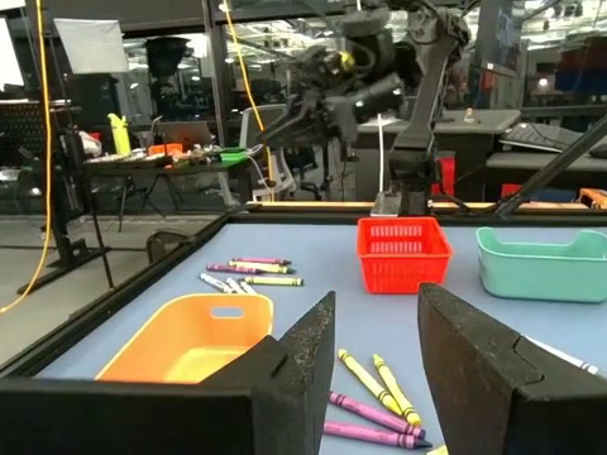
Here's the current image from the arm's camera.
Q1. Report the depth value at the spot at 149,71. (Unit: inches) No need to be exact.
A1. about 142 inches

Q2. Distance of the spot at 149,71 relative to the spot at 538,200? (Unit: inches) No need to be exact.
A2. about 139 inches

Q3. Is it the spot at 344,235 or the spot at 13,94 that's farther from the camera?
A3. the spot at 13,94

Q4. I'd like the distance from the camera to the spot at 111,250. (Unit: inches) No need to be exact.
A4. about 125 inches

